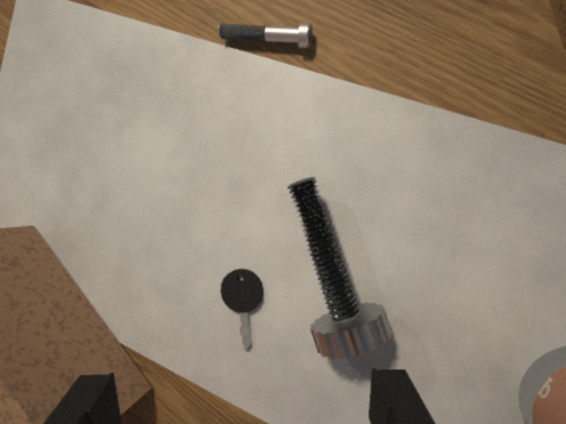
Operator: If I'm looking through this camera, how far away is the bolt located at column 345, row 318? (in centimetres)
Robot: about 16.8 centimetres
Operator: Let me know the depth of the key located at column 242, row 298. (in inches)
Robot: about 8.0 inches
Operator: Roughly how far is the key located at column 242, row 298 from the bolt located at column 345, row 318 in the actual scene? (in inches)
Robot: about 2.5 inches
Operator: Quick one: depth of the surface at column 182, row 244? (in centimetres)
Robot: about 21.5 centimetres
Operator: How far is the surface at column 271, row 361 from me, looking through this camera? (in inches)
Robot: about 8.1 inches
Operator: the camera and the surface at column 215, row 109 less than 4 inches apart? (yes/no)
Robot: no
